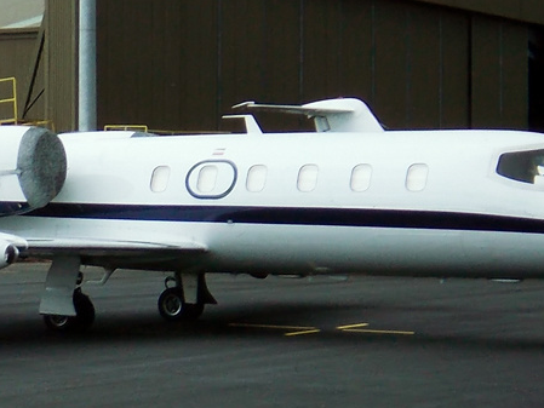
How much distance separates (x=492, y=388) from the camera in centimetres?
1125

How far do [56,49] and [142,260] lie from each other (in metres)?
18.0

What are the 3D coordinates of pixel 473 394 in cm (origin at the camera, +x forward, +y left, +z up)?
(1089, -159, -151)

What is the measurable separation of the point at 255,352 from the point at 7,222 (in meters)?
4.23

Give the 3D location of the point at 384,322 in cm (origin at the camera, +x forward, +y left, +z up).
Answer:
(1676, -137, -145)

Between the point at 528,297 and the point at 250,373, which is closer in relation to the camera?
the point at 250,373

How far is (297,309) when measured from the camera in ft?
60.9

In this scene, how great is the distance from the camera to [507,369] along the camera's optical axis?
1240 centimetres

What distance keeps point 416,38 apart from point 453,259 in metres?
31.4

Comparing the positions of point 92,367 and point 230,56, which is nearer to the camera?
point 92,367

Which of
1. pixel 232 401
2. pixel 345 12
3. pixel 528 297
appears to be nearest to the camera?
pixel 232 401

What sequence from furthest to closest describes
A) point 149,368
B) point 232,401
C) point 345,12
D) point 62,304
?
1. point 345,12
2. point 62,304
3. point 149,368
4. point 232,401

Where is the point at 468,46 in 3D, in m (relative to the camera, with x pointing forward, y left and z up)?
(47.70, -6.78, 5.45)

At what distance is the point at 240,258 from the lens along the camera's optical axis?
15.6m

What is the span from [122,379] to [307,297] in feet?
30.3

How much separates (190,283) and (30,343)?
238 inches

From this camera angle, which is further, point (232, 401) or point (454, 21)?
point (454, 21)

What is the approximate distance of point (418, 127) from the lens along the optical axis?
146 ft

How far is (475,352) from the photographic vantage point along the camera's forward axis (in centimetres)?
1370

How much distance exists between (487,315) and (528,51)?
1368 inches

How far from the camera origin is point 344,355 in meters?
13.5

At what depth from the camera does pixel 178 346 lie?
14168 millimetres

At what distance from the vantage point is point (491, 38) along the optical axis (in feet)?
161
